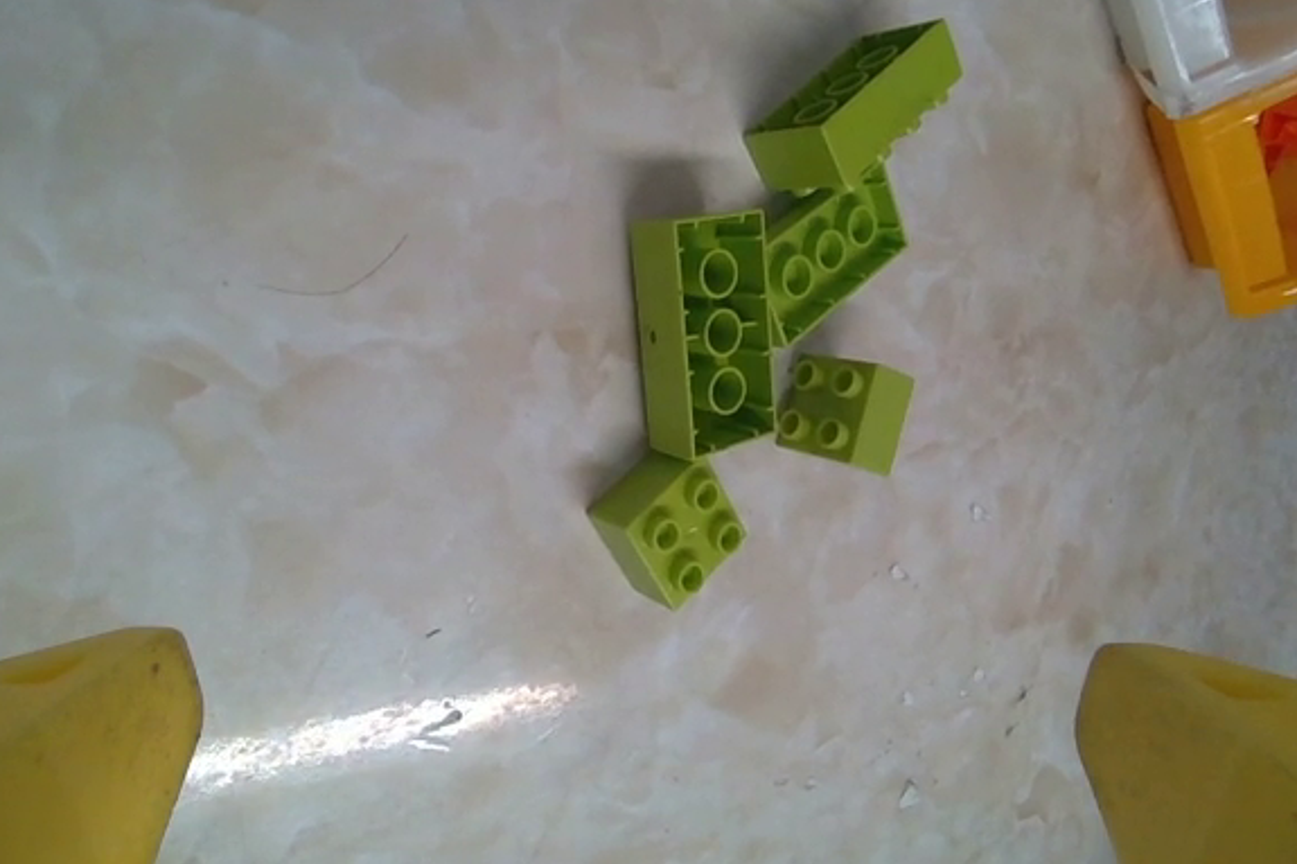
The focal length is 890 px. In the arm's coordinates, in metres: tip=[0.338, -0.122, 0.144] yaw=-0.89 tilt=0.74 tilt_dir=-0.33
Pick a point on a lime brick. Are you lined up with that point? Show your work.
Lime brick: pixel (671, 524)
Going straight down, the gripper lands at: (281, 468)
Gap right in the image ~ 0.093 m
Gap up in the image ~ -0.022 m
Image right, in the arm's axes = (cos(yaw), sin(yaw)) = (cos(-0.89), sin(-0.89)) = (0.629, -0.777)
Image up, in the arm's axes = (-sin(yaw), cos(yaw)) = (0.777, 0.629)
Move = gap right * image right + gap up * image up = 0.093 * (0.629, -0.777) + (-0.022) * (0.777, 0.629) = (0.041, -0.086) m
Target = tip + move = (0.338, -0.122) + (0.041, -0.086) = (0.379, -0.208) m
Distance to move = sqrt(0.041**2 + (-0.086)**2) = 0.095 m
Lined up (within 0.02 m)? 0.095 >= 0.02, so no
